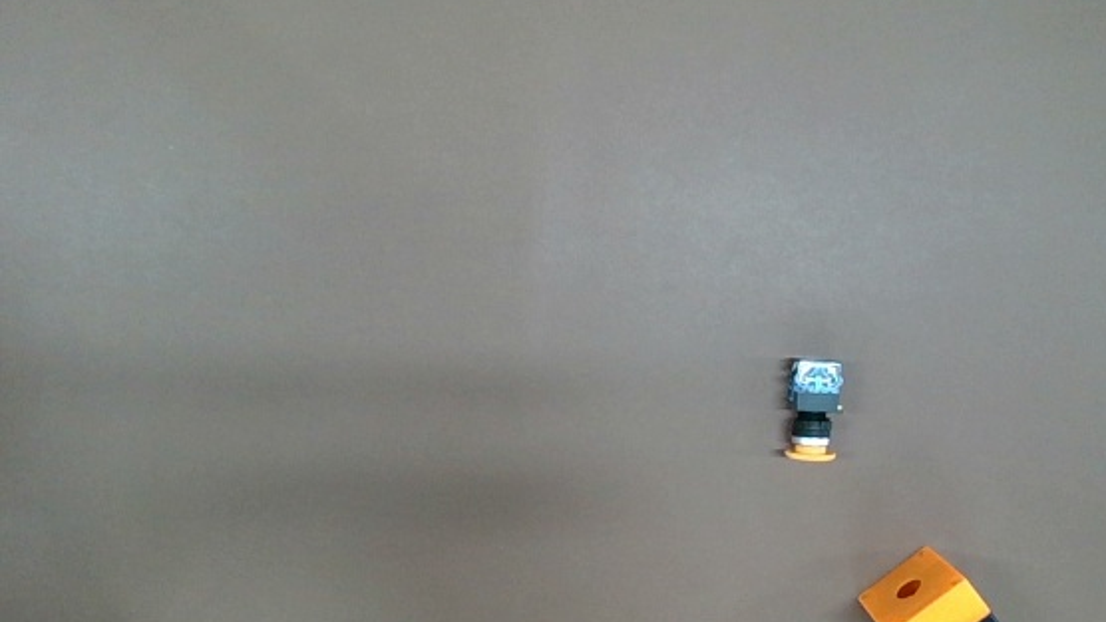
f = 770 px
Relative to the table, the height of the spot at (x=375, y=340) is 0 mm.
